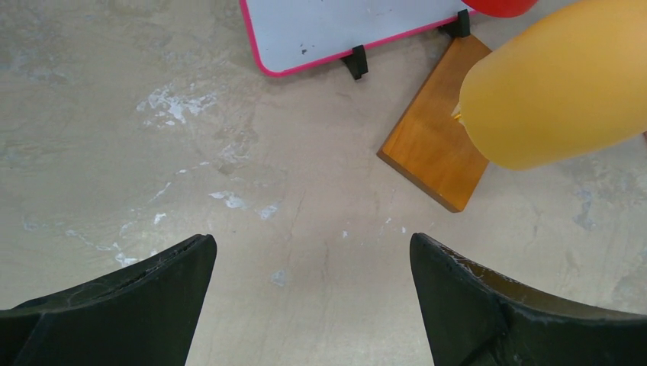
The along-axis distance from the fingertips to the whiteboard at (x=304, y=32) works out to 259 millimeters.
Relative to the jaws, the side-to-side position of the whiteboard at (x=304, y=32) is 17 millimeters to the left.
